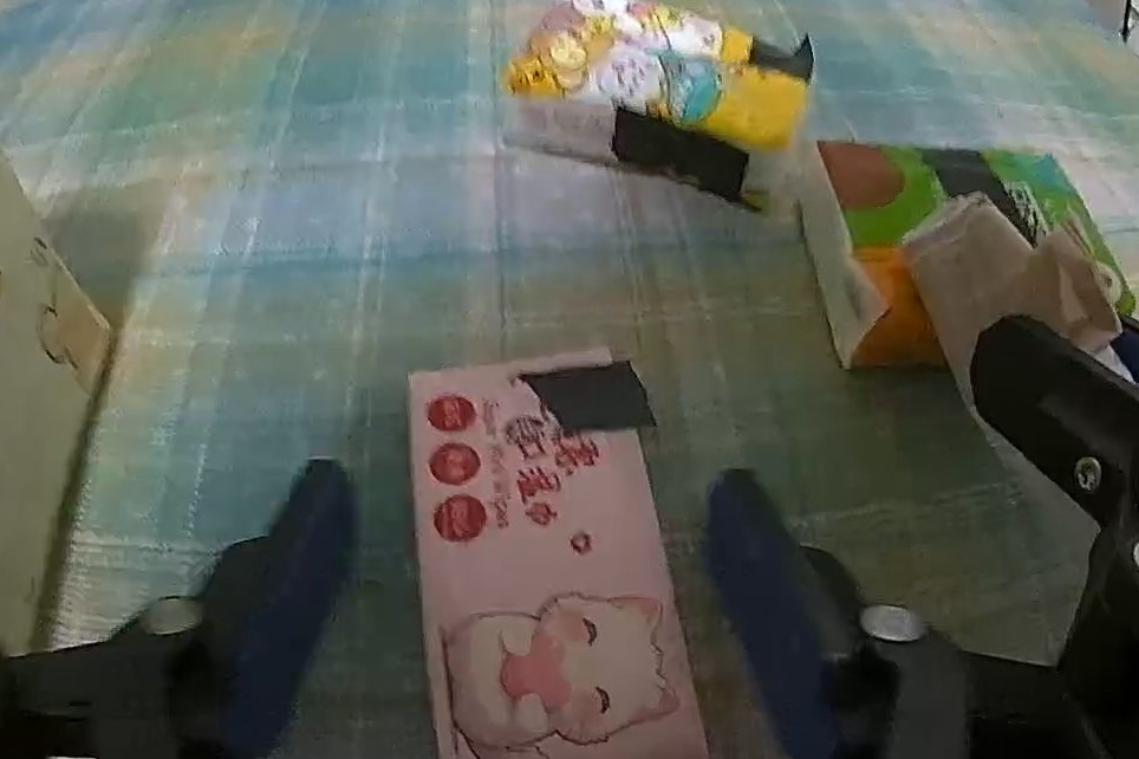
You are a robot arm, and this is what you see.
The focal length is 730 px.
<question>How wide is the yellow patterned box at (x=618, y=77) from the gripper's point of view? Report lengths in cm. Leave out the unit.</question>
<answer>7.0</answer>
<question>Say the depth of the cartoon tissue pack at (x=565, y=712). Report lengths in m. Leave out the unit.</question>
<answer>0.095</answer>
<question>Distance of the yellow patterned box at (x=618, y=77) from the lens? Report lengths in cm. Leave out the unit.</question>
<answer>16.7</answer>
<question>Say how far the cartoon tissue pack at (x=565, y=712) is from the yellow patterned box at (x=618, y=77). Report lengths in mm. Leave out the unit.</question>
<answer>135</answer>
